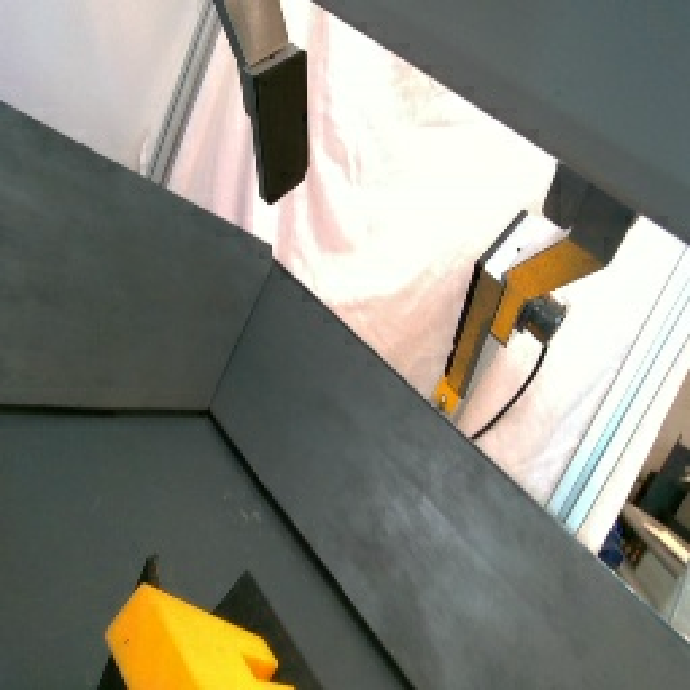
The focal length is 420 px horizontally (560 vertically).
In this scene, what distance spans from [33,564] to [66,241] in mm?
234

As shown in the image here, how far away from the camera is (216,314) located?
0.56 meters

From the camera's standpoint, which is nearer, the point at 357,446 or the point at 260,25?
the point at 260,25

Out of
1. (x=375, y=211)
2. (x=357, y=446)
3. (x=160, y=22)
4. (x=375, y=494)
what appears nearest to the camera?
(x=375, y=494)

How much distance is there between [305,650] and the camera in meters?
0.35

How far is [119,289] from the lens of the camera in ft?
1.46

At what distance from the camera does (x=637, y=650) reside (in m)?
0.38

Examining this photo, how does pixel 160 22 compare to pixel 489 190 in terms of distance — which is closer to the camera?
pixel 489 190

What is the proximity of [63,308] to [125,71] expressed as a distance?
67.9cm

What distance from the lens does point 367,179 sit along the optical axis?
71.0 cm

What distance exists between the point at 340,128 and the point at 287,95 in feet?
2.15

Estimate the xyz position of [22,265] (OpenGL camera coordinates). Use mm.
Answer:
(-278, 55, -370)

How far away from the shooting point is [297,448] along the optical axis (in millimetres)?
497

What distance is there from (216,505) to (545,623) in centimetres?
32.7

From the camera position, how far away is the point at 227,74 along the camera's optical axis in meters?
0.88

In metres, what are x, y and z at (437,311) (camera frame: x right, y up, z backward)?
(0.146, 0.040, -0.610)

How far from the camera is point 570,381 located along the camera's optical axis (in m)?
0.53

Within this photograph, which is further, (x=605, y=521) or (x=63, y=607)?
(x=605, y=521)

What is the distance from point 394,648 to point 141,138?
0.96m

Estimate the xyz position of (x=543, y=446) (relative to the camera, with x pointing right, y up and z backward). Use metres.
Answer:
(0.266, -0.095, -0.541)

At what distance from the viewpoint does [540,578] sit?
1.367 feet

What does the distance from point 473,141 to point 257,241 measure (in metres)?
0.34

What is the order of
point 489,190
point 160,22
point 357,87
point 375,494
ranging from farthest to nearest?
point 160,22
point 357,87
point 489,190
point 375,494
